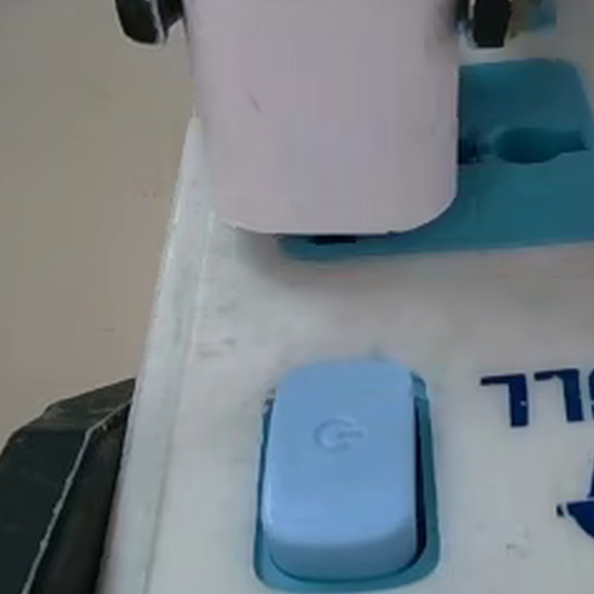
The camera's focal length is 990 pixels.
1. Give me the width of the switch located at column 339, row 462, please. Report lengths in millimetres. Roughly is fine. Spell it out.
Eleven millimetres.
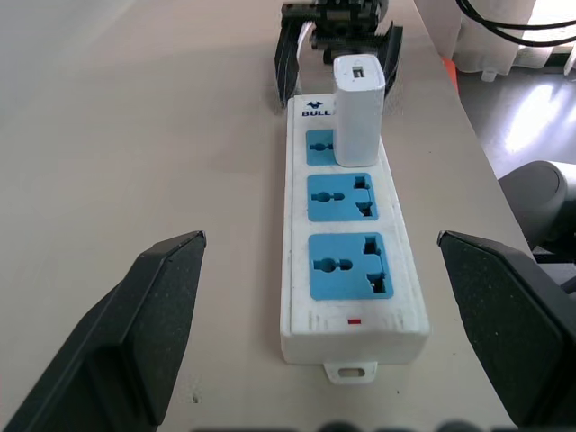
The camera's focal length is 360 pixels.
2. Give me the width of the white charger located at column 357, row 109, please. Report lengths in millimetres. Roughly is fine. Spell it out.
Twenty-two millimetres.
